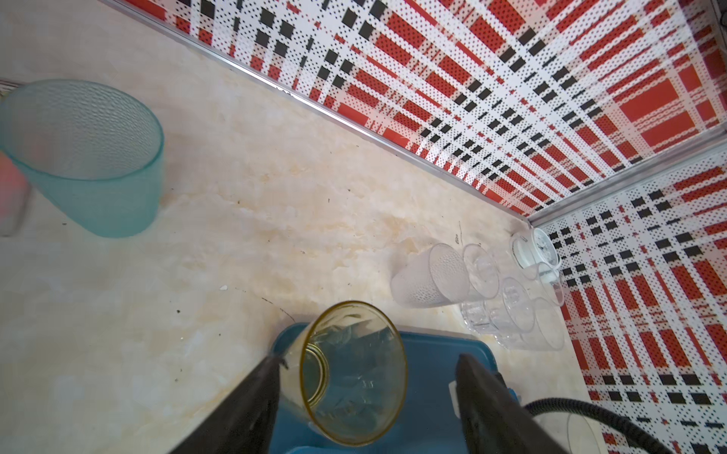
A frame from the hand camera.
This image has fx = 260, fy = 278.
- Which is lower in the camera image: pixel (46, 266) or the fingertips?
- The fingertips are lower in the camera image.
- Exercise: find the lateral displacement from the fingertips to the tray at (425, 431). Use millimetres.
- 76 millimetres right.
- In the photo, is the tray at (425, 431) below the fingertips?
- Yes.
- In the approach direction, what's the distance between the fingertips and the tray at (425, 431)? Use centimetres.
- Still 12.1 centimetres.
